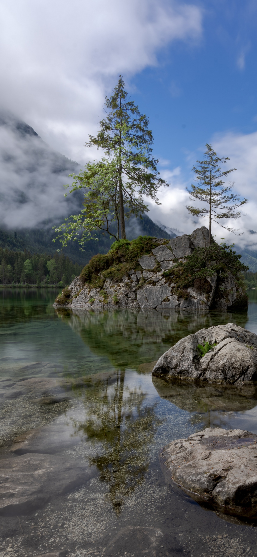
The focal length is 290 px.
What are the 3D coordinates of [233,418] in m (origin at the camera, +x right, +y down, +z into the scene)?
(1.75, 2.33, 4.79)

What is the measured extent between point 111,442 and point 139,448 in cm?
42

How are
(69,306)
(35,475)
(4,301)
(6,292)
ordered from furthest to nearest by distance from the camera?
1. (6,292)
2. (4,301)
3. (69,306)
4. (35,475)

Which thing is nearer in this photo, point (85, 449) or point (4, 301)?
point (85, 449)

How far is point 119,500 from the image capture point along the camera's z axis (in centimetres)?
289

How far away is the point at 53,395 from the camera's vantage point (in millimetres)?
5953

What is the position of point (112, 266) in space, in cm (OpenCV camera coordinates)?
(-163, -125, 2958)

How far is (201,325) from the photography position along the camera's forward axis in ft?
47.6

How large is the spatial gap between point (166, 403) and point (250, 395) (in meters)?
1.80

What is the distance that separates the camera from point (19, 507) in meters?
2.79

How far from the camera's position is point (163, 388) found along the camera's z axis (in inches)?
251

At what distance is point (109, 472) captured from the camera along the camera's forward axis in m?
3.35

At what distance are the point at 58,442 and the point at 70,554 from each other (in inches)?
73.1

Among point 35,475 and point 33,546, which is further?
point 35,475

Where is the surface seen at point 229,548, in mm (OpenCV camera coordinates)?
(808, 2163, 2301)

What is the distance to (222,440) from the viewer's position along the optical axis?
3.79 m

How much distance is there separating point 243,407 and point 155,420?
5.73 ft

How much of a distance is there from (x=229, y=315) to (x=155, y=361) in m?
12.3

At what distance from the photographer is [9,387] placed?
6410 mm

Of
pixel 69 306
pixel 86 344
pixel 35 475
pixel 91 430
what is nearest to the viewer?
pixel 35 475

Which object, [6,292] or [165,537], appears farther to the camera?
[6,292]

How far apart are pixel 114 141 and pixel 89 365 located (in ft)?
85.4

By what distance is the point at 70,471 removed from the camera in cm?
336
